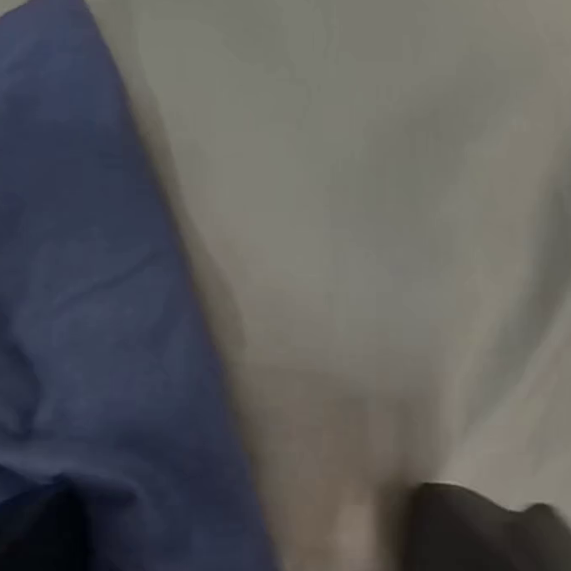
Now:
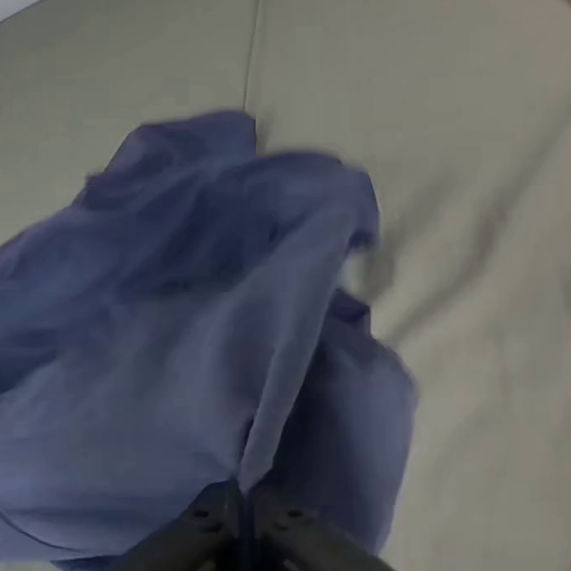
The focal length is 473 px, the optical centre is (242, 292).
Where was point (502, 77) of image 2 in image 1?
out of view
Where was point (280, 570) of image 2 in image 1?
on the gripper
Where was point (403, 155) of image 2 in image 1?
[392, 26]
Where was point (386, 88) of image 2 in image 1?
out of view
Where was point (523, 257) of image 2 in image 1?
out of view
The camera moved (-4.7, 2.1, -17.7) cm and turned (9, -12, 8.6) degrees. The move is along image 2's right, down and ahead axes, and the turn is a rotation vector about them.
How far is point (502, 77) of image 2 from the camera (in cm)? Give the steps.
Same point in image 1: out of view, so can't triangulate
Depth by eye ≈ 32.1 cm
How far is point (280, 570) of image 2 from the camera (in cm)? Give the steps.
Same point in image 1: it moves with the camera, so can't triangulate
Depth by eye ≈ 7.7 cm
